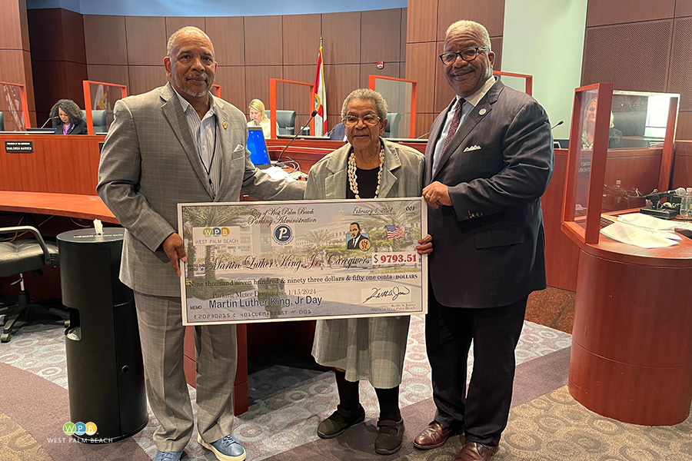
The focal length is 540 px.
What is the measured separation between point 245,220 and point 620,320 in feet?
5.52

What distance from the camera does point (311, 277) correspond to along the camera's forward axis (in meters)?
1.85

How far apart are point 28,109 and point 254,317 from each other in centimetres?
899

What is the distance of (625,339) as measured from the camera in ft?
7.76

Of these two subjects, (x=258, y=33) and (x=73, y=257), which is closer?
(x=73, y=257)

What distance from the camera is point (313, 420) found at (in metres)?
2.39

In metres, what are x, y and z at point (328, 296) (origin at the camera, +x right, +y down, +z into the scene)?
(-0.06, 0.23, 1.86)

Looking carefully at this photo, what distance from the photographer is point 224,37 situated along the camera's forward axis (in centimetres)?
1022

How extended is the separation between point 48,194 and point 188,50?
9.34ft

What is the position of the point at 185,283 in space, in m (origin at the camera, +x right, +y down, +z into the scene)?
(-0.53, 0.17, 1.79)

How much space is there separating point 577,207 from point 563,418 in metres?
0.99

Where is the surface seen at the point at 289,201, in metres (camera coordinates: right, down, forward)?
(-0.19, -0.10, 1.80)

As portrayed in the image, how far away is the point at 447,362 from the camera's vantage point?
211 cm

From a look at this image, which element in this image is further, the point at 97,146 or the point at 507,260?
the point at 97,146

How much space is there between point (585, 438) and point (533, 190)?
3.81 feet

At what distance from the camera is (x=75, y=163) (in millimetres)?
4242

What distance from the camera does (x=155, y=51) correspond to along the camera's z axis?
34.0ft

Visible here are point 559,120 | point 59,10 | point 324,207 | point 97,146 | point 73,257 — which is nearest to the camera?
point 324,207

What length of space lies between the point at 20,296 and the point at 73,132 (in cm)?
263

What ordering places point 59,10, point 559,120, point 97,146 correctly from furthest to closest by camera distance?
point 59,10, point 559,120, point 97,146

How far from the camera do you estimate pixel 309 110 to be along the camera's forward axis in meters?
10.2

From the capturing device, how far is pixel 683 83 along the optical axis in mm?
5961

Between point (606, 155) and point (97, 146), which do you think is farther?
point (97, 146)
